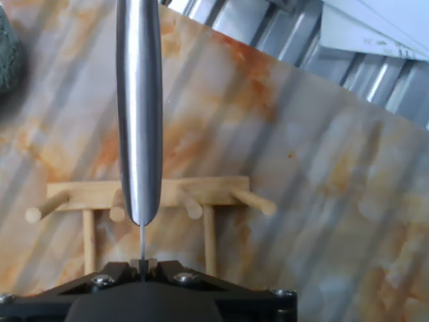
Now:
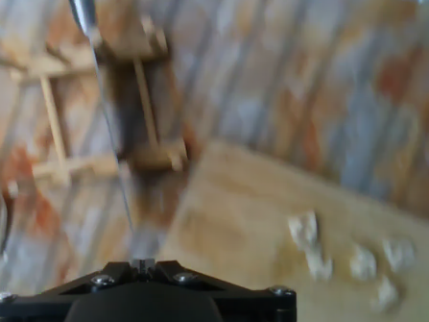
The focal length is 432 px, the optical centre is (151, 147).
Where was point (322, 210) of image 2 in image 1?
out of view
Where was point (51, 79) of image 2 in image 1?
[95, 211]
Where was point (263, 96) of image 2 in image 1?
[352, 271]
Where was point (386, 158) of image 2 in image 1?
out of view
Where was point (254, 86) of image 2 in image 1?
[343, 256]
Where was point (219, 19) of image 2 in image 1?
[312, 170]
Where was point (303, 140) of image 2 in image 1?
out of view
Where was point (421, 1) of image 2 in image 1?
out of view
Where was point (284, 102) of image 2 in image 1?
[376, 281]
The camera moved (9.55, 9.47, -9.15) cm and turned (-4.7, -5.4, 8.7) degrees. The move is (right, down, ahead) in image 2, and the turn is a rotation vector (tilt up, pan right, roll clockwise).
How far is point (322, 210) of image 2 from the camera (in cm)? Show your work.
Match in image 1: out of view, so can't triangulate
Estimated depth ≈ 42.6 cm
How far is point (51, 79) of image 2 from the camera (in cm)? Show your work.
Match in image 1: (95, 211)
Lens distortion: small
Corrected for the turn = (95, 211) rotated by (4.7, 5.4, -8.7) degrees = (144, 179)
Disparity in y = 179 - 79 = 100 px
Pixels from centre = 179 - 147 = 32 px
Depth = (focal length * move down - pixels from centre * move ahead) / disparity = (432 * 9.47 - 32 * (-9.15)) / 100 = (4091.04 - (-292.8)) / 100 = 4383.84 / 100 = 43.8 cm
